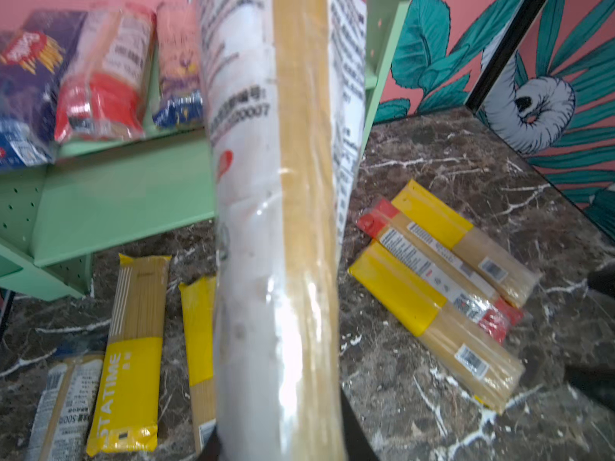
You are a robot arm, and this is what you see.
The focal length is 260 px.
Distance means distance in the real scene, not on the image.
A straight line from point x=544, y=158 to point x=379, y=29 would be 0.649m long.
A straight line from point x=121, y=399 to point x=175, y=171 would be 0.319m long.
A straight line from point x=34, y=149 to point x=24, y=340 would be 0.374m long.
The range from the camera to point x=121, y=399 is 0.334m.
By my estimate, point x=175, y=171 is 0.422m from the camera.
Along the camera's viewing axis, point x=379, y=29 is 0.302m out.
